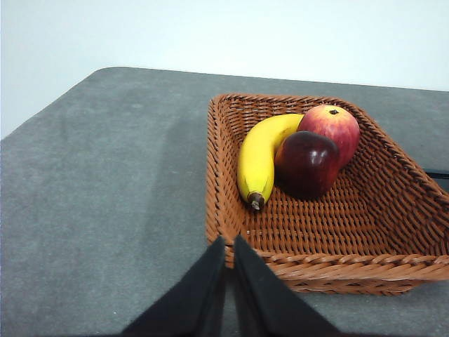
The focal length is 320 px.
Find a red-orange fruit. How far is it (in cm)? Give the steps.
Pixel: (332, 126)
Endpoints: (310, 109), (355, 151)
Apparent size = √((355 - 310)² + (151 - 109)²) = 62 px
Actual size ≈ 6.8 cm
Depth = focal length · actual size / apparent size = 320 · 6.8 / 62 = 35.1 cm
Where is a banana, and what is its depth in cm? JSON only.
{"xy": [261, 156], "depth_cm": 31.9}
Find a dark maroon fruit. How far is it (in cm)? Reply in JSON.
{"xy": [306, 163], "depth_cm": 30.1}
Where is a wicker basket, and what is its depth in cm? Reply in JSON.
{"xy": [350, 264], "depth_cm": 19.6}
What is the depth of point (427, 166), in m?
0.43
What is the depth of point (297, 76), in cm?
72.0
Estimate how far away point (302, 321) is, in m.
0.07
